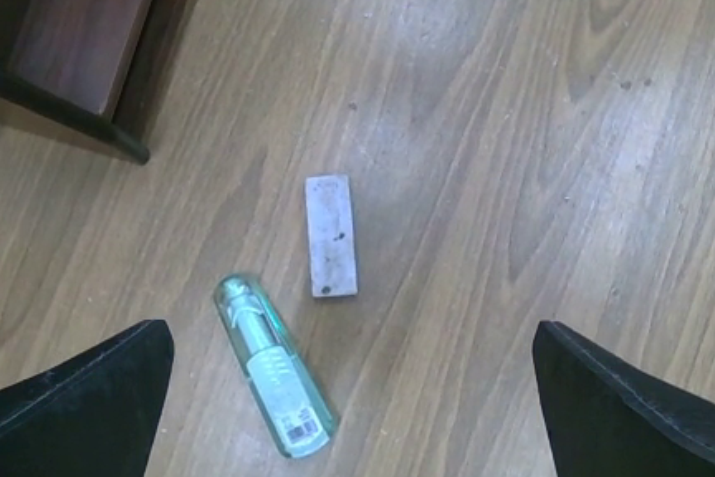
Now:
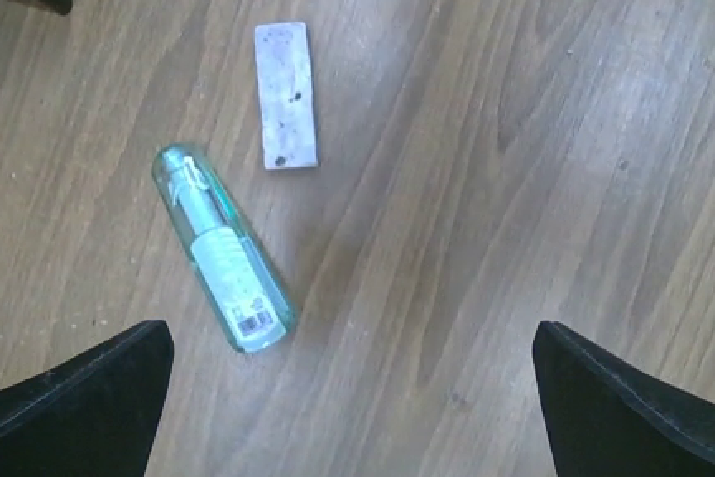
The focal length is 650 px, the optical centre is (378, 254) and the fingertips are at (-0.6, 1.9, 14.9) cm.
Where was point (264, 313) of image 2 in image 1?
[310, 422]
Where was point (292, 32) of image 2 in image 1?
[337, 183]
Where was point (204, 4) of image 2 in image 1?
[261, 157]
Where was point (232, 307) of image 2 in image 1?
[282, 417]
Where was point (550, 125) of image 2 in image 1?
[552, 258]
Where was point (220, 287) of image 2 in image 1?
[272, 399]
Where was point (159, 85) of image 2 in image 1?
[221, 224]
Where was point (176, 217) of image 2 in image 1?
[233, 338]
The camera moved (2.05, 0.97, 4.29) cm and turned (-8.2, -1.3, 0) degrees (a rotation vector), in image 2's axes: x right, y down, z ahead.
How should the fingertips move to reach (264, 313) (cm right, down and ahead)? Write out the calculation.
In image 1: (310, 422)
Lens distortion: small
Without the rotation = (310, 422) rotated by (8.2, 1.3, 0) degrees = (326, 325)
Shift in x = 326 − 264 = 62 px
Pixels from centre = 326 − 378 = -52 px
Depth = (focal length × move right − pixels from centre × move ahead) / shift = (650 × 2.05 − (-52) × 4.29) / 62 = (1332.5 − (-223.08)) / 62 = 1555.58 / 62 = 25.1 cm
Right of the camera = (x − centre x) × depth / focal length = (264 − 378) × 25.1 / 650 = -4.4 cm
Down from the camera = (y − centre y) × depth / focal length = (313 − 254) × 25.1 / 650 = 2.3 cm
Offset = (right, down, depth) − fingertips = (-4.4, 2.3, 25.1) − (-0.6, 1.9, 14.9) = (-3.8, 0.4, 10.2) cm
Would closing now pinch that exact spot? no
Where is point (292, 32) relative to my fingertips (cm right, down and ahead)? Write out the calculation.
In image 1: (337, 183)
Lens distortion: small
Without the rotation = (337, 183) rotated by (8.2, 1.3, 0) degrees = (351, 87)
Shift in x = 351 − 292 = 59 px
Pixels from centre = 351 − 378 = -27 px
Depth = (focal length × move right − pixels from centre × move ahead) / shift = (650 × 2.05 − (-27) × 4.29) / 59 = (1332.5 − (-115.83)) / 59 = 1448.33 / 59 = 24.5 cm
Right of the camera = (x − centre x) × depth / focal length = (292 − 378) × 24.5 / 650 = -3.2 cm
Down from the camera = (y − centre y) × depth / focal length = (32 − 254) × 24.5 / 650 = -8.4 cm
Offset = (right, down, depth) − fingertips = (-3.2, -8.4, 24.5) − (-0.6, 1.9, 14.9) = (-2.6, -10.3, 9.6) cm
Would closing now pinch that exact spot? no
